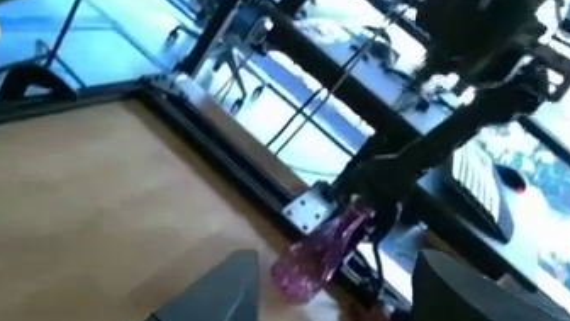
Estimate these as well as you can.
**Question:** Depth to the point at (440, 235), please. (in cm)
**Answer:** approx. 111.0 cm

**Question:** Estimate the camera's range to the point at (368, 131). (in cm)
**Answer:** approx. 117.1 cm

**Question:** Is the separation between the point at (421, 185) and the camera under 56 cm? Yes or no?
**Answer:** no

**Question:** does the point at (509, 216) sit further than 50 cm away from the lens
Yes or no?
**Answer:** yes

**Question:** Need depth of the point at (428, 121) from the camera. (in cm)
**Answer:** approx. 114.3 cm

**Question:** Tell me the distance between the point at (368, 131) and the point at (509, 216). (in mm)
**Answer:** approx. 404 mm

